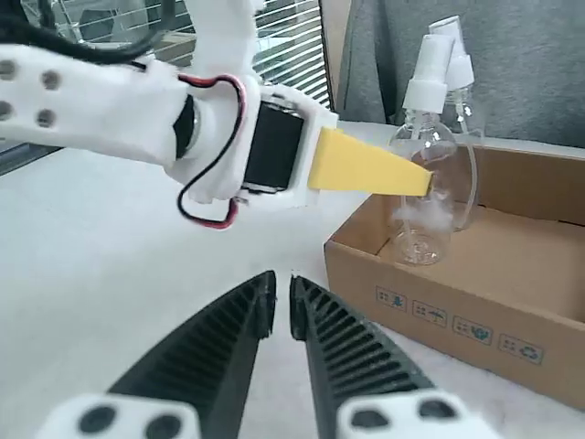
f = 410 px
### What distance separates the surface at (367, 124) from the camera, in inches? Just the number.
21.3

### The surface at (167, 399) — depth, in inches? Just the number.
3.1

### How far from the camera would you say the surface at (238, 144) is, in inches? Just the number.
5.7

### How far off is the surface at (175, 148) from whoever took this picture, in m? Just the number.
0.141

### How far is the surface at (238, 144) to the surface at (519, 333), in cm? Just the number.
15.3

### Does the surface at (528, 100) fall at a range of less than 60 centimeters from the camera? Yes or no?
Yes

